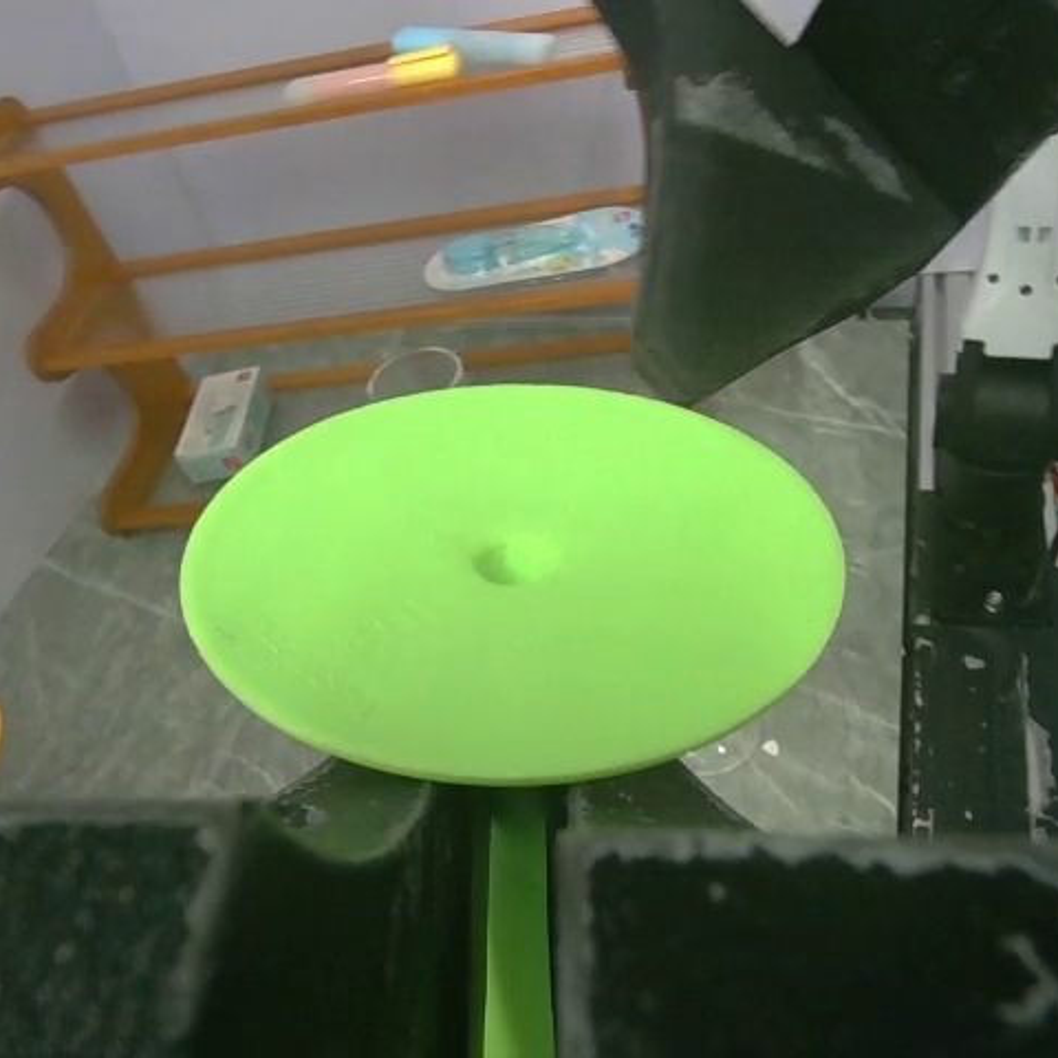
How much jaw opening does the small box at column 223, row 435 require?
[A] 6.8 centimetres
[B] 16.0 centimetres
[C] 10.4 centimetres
[A] 6.8 centimetres
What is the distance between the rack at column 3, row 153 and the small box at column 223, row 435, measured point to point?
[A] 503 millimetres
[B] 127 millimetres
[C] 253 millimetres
[C] 253 millimetres
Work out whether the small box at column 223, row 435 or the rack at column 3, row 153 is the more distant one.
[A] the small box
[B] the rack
[A] the small box
